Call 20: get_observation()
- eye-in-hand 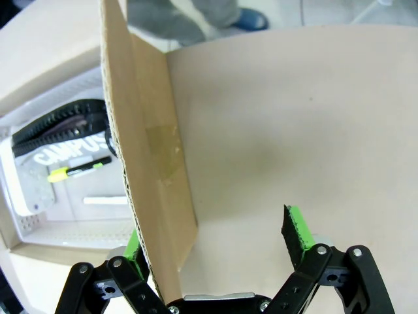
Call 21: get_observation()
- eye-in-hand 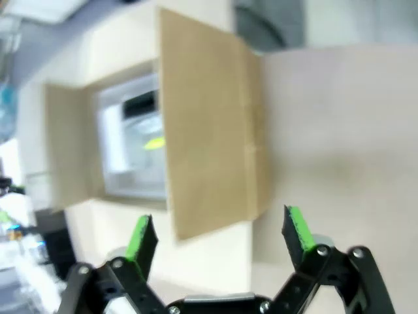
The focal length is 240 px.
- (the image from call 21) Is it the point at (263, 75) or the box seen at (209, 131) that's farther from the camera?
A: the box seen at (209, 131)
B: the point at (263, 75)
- B
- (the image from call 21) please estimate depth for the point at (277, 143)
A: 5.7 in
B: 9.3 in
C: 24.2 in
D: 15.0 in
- D
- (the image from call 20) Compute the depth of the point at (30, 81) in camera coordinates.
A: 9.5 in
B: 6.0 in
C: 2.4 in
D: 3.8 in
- A
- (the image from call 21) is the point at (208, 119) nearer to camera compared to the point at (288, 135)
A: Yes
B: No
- A
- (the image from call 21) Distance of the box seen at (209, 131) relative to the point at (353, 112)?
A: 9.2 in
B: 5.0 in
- A
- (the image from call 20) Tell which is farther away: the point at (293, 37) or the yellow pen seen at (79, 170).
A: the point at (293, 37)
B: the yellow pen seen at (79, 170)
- B
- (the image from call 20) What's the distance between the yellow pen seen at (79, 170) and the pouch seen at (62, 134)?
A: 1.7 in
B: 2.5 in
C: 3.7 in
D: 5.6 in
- C
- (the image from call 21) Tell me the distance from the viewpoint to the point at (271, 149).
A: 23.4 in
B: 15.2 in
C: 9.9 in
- B
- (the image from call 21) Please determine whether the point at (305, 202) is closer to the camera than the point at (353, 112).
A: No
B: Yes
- A
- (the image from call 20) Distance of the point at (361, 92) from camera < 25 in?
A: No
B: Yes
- B
